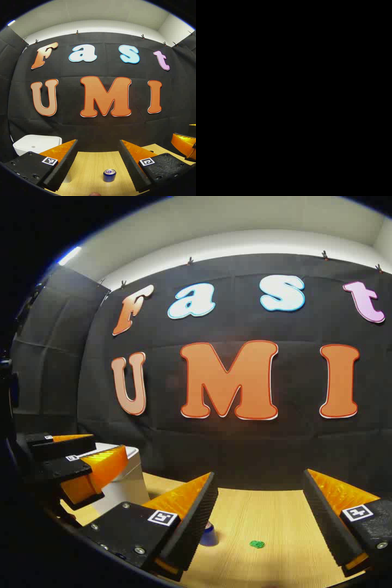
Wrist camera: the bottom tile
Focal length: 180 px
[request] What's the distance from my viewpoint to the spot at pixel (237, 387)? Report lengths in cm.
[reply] Looks like 55.5 cm.
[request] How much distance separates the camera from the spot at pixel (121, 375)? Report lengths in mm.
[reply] Looks like 791 mm.
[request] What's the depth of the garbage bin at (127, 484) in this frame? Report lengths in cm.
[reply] 37.9 cm.
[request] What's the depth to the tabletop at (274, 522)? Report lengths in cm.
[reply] That's 34.9 cm.
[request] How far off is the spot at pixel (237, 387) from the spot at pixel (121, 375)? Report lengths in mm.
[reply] Around 567 mm.
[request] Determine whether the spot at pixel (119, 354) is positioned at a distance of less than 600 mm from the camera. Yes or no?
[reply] no
